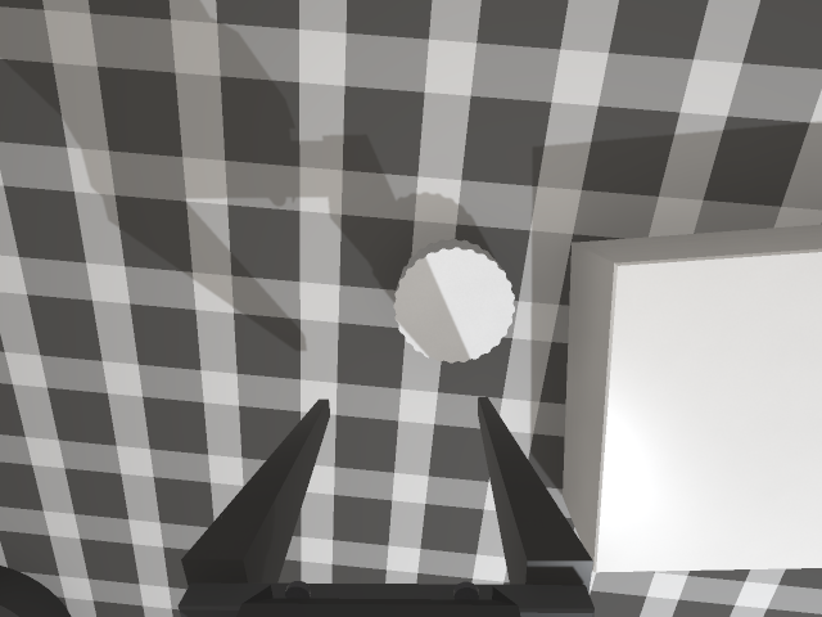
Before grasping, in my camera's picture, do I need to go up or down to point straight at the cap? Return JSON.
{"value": "up"}
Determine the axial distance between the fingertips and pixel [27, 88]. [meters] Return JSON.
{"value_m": 0.028}
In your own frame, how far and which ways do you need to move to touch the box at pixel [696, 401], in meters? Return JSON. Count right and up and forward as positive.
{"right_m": 0.101, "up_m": 0.016, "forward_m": -0.020}
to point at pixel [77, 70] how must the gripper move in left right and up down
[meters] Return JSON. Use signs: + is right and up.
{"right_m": -0.125, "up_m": 0.127}
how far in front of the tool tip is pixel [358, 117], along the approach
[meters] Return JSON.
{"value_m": 0.025}
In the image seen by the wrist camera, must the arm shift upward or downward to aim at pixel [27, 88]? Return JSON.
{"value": "up"}
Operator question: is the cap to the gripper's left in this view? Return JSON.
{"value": false}
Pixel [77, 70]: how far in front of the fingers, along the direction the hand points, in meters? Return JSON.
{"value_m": 0.027}
